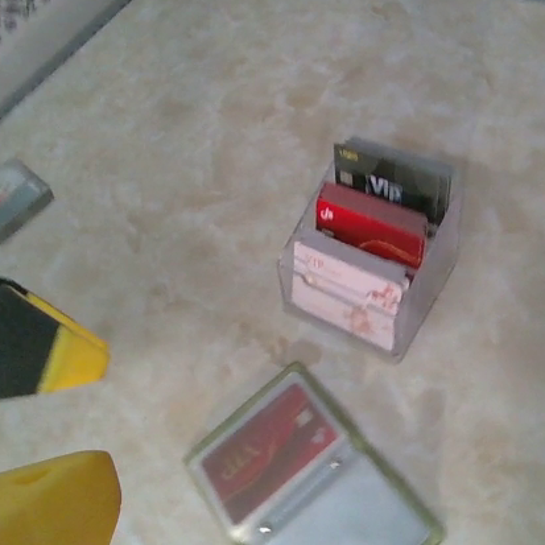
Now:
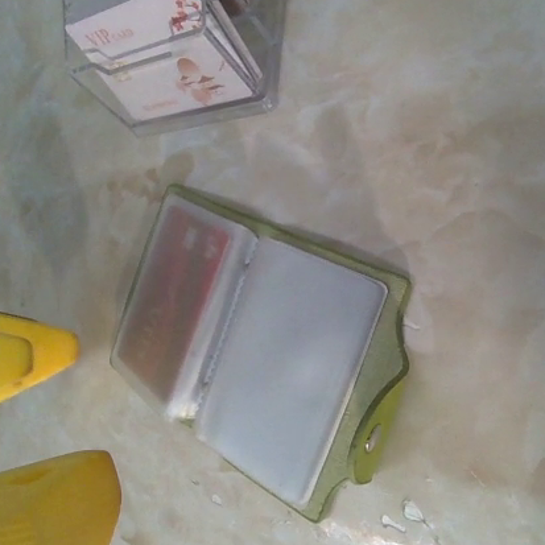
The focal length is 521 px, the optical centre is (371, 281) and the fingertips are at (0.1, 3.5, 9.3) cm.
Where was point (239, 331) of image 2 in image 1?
[314, 504]
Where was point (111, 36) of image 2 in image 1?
[324, 267]
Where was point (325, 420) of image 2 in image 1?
out of view
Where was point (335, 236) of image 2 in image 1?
[405, 473]
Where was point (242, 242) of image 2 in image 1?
[340, 443]
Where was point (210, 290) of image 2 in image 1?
[305, 466]
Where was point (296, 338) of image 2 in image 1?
[354, 532]
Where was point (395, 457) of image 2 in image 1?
out of view
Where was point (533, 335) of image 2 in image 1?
out of view
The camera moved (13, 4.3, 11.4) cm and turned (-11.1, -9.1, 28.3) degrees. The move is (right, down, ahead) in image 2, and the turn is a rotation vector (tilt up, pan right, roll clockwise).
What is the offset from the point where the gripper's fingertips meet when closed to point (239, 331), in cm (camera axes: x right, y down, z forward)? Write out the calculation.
Match in image 1: (314, 504)
Lens distortion: small
With the camera's turn undone = (314, 504) rotated by (11.1, 9.1, -28.3) degrees = (478, 378)
Shift in x = 478 - 239 = 239 px
Pixels from centre = 478 - 371 = 107 px
Depth = (focal length * move right - pixels from centre * move ahead) / shift = (521 * 13 - 107 * 11.4) / 239 = (6773 - 1219.8) / 239 = 5553.2 / 239 = 23.2 cm
Right of the camera = (x - centre x) * depth / focal length = (239 - 371) * 23.2 / 521 = -5.9 cm
Down from the camera = (y - centre y) * depth / focal length = (331 - 281) * 23.2 / 521 = 2.2 cm
Offset = (right, down, depth) - fingertips = (-5.9, 2.2, 23.2) - (0.1, 3.5, 9.3) = (-6.0, -1.3, 13.9) cm
Between the fingers? no
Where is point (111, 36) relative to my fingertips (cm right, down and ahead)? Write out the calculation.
Match in image 1: (324, 267)
Lens distortion: small
With the camera's turn undone = (324, 267) rotated by (11.1, 9.1, -28.3) degrees = (378, 173)
Shift in x = 378 - 111 = 267 px
Pixels from centre = 378 - 371 = 7 px
Depth = (focal length * move right - pixels from centre * move ahead) / shift = (521 * 13 - 7 * 11.4) / 267 = (6773 - 79.8) / 267 = 6693.2 / 267 = 25.1 cm
Right of the camera ~ -12.7 cm
Down from the camera ~ -12.0 cm
Offset = (right, down, depth) - fingertips = (-12.7, -12.0, 25.1) - (0.1, 3.5, 9.3) = (-12.8, -15.5, 15.8) cm
Between the fingers? no
